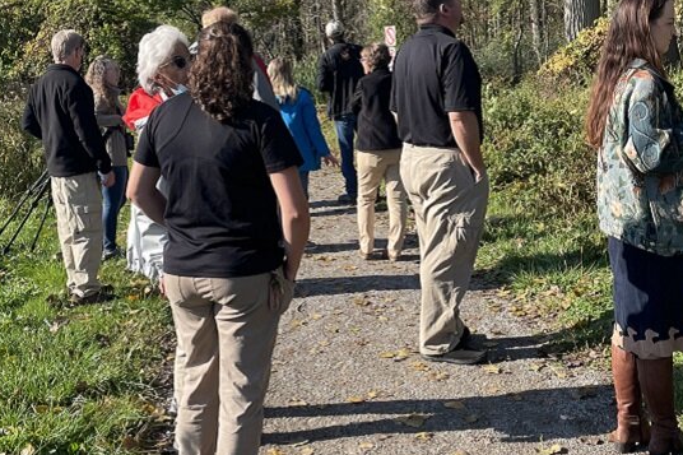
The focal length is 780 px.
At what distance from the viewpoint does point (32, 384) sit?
4.56m

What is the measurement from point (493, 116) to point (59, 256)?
5.80 m

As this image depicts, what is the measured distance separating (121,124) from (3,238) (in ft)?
6.41

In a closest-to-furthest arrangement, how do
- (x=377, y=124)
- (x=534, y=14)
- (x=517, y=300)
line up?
(x=517, y=300), (x=377, y=124), (x=534, y=14)

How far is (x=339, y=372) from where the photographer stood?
16.8 ft

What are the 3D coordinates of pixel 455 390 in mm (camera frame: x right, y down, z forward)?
(686, 983, 4721)

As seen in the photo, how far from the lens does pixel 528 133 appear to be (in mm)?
9019

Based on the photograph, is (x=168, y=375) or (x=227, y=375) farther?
(x=168, y=375)

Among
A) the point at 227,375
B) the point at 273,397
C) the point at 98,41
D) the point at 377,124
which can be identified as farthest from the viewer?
the point at 98,41

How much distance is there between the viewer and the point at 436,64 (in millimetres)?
4682

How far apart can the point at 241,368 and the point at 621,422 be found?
1922 mm

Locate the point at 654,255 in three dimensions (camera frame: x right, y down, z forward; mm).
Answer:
(1394, 124, 3500)

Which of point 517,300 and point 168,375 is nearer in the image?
point 168,375

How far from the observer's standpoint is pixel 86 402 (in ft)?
14.7

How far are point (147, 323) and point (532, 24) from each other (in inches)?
920

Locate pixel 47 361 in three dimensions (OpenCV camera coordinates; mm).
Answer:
(-1862, 848, 4893)

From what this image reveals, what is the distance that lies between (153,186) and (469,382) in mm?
2417

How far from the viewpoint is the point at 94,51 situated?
20.6 metres

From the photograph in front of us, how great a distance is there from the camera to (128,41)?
20.6 m

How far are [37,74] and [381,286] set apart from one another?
1730 centimetres

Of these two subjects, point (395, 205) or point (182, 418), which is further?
point (395, 205)

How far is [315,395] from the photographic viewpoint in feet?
15.8

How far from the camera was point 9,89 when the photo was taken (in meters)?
13.6
